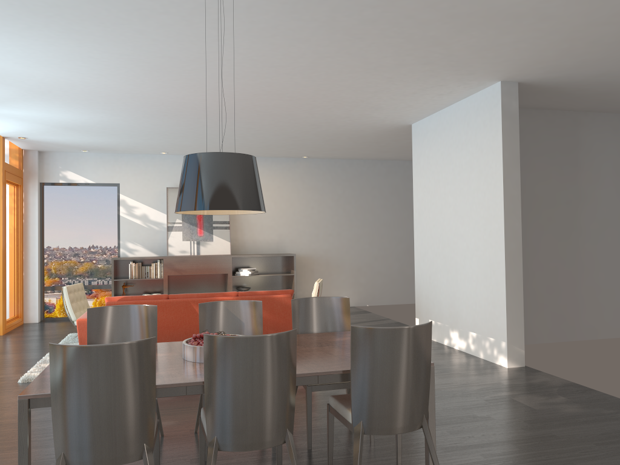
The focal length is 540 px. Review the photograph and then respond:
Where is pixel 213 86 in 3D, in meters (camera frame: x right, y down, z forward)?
(-1.07, -1.57, 5.95)

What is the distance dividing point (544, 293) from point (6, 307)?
8.46 m

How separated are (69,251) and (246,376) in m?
8.65

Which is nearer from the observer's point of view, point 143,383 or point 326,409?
point 143,383

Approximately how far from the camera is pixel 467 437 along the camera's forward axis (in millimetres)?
3822

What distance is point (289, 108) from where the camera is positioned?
22.9 ft

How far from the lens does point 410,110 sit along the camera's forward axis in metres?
7.21

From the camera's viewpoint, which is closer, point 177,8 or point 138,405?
point 138,405

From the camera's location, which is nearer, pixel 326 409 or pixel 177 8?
pixel 177 8

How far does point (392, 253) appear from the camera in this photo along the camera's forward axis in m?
11.7

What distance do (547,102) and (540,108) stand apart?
0.29 m

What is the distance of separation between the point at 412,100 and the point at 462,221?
1640 mm

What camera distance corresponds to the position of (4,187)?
28.3 ft

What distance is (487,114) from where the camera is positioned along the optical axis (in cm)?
617

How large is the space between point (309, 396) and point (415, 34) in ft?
10.0

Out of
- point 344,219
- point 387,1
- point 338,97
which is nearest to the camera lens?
point 387,1

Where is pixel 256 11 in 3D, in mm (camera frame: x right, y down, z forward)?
(-402, -1627, 4033)

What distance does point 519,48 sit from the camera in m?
4.92

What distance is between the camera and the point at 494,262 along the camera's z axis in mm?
6063

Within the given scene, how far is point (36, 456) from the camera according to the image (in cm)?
359

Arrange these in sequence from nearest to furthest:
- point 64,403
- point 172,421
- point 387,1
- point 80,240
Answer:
point 64,403 < point 387,1 < point 172,421 < point 80,240

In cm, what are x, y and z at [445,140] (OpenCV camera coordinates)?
(180, -115, 710)

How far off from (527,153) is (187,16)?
4.96 m
